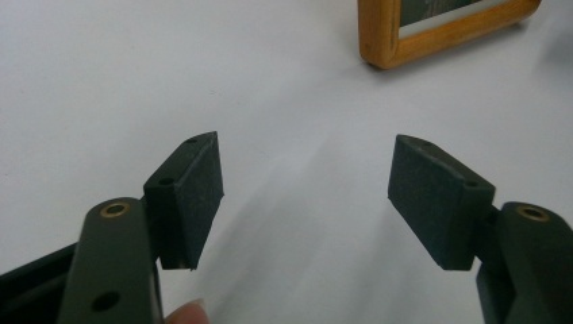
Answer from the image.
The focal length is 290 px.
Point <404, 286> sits 11.9 cm from the camera.
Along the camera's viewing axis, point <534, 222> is 6.6 cm out.
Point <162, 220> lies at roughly 7.5 cm from the camera.
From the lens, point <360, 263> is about 12.3 cm away.
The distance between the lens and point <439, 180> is 8.0 cm.
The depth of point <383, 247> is 12.7 cm.
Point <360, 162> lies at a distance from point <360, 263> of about 4.9 cm.
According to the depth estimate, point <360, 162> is 14.6 cm from the camera.
